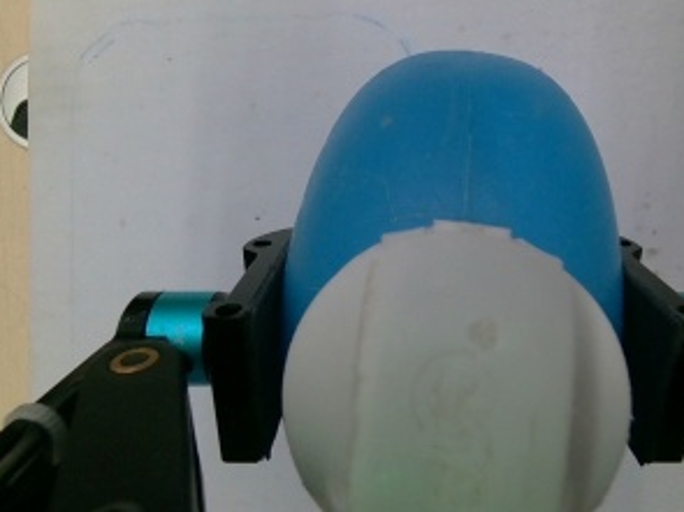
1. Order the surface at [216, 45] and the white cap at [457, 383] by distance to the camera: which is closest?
The white cap at [457, 383].
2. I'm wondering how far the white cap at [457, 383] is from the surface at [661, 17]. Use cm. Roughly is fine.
Around 26 centimetres.
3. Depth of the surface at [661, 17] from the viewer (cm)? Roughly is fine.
Around 23 centimetres.
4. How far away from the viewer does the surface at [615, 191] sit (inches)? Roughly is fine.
Around 9 inches.
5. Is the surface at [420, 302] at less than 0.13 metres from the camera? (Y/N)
Y.
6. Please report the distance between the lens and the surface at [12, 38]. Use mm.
Around 308 millimetres.
